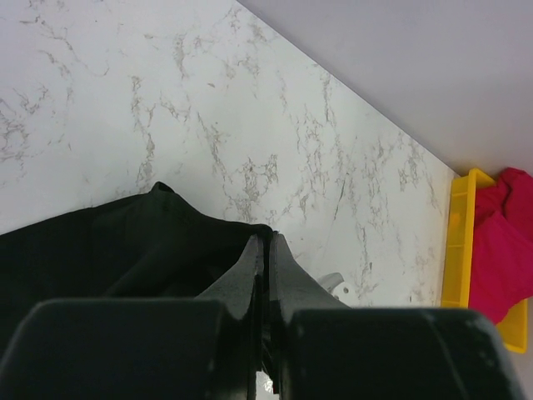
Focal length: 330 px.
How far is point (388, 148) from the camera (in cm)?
69.6
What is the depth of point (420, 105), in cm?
65.4
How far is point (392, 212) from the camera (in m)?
0.674
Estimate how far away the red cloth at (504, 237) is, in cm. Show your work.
Physical span ~ 35.5 cm
Opposite edges: (499, 321), (509, 168)
Span in pixels = sqrt((509 - 499)**2 + (321 - 168)**2) = 153 px
Depth = focal length * physical span / span in pixels = 330 * 35.5 / 153 = 76.6 cm
